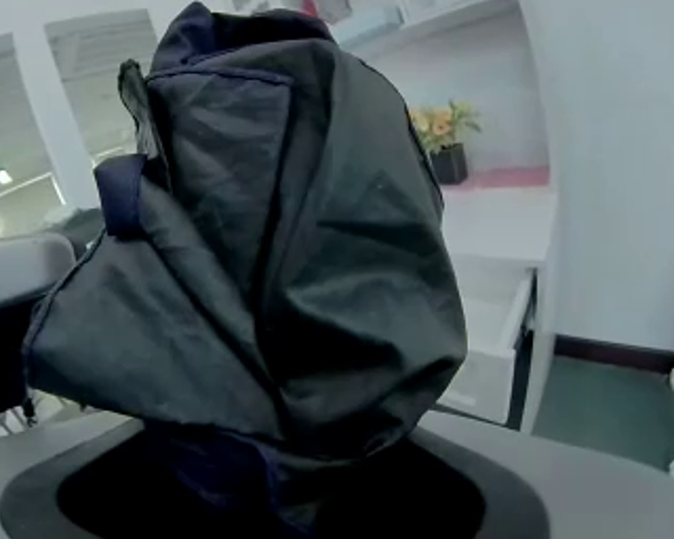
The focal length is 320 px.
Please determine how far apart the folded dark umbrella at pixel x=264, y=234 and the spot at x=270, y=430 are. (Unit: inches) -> 1.8
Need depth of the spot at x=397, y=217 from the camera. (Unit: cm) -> 7.4
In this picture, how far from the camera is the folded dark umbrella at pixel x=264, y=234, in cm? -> 7.1
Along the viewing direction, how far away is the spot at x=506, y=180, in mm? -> 939
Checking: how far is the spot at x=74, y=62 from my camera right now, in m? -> 1.855
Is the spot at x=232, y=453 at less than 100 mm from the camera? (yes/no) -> yes
